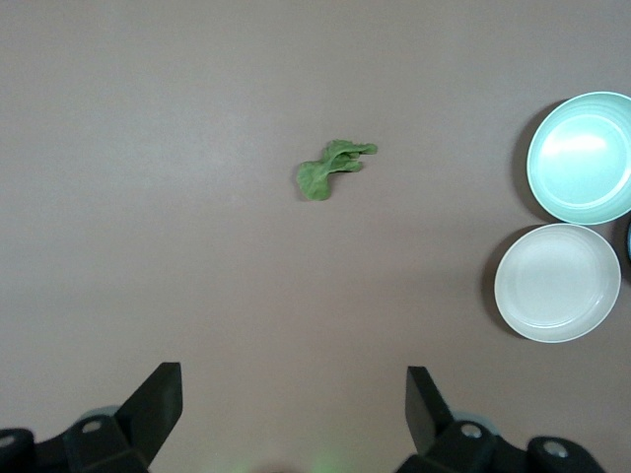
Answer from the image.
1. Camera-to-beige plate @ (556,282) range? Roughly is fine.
0.62 m.
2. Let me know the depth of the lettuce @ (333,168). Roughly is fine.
0.59 m.
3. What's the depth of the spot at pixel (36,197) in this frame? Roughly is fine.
0.63 m.
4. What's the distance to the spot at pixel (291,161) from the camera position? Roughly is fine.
0.61 m.
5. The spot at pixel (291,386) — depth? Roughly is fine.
0.67 m.
